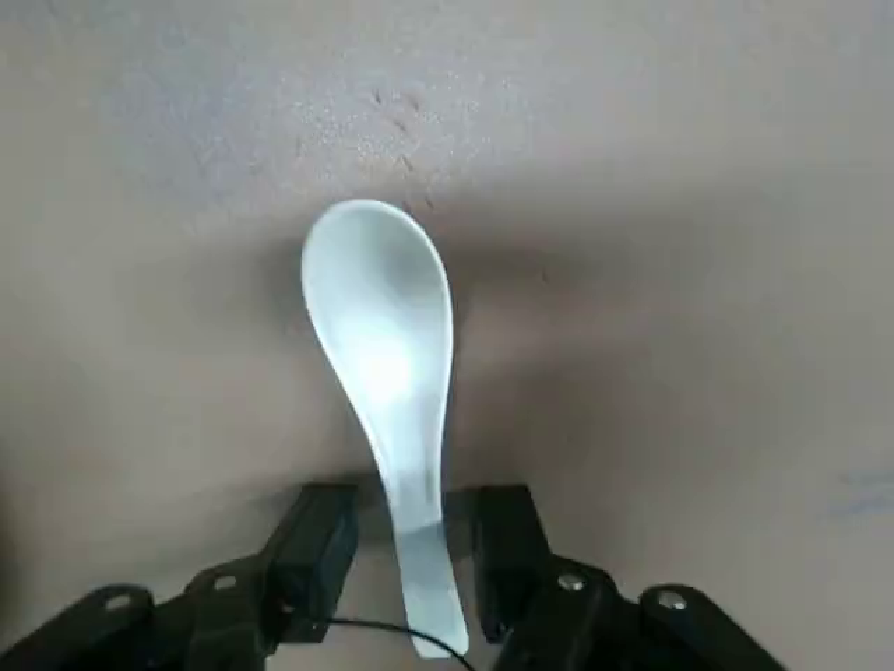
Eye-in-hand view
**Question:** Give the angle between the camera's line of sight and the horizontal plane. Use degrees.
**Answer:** 75 degrees.

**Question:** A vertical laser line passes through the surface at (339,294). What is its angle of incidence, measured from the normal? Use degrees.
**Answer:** 4 degrees.

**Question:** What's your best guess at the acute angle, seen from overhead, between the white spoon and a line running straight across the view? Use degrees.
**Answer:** 76 degrees.

